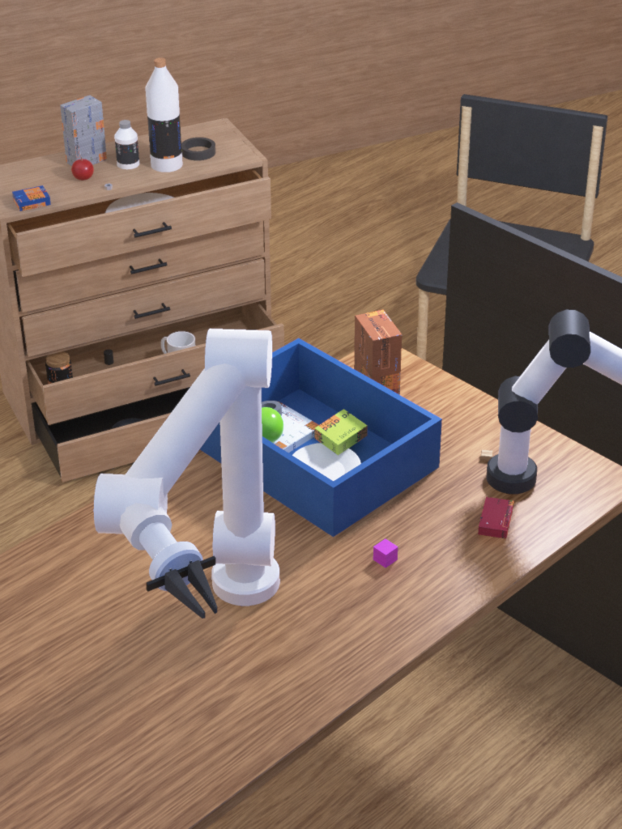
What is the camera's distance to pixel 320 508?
9.664 feet

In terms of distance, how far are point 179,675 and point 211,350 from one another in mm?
566

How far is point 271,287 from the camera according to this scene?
5264mm

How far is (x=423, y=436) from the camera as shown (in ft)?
9.95

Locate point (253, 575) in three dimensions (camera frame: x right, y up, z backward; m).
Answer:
(-0.103, -0.286, -2.795)

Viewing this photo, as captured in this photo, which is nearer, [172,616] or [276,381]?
[172,616]

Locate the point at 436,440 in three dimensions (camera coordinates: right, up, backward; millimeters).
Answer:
(245, -50, -3070)

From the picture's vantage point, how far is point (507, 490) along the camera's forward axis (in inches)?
119.88

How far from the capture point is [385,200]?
5.75 meters

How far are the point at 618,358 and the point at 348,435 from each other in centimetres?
56.3

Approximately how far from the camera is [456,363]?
12.210ft

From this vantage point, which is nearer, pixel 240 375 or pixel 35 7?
pixel 240 375

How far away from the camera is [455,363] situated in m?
3.72

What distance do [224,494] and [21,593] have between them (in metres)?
0.43

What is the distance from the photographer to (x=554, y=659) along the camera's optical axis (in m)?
3.87

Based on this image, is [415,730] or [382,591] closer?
[382,591]

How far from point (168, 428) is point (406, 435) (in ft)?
2.50
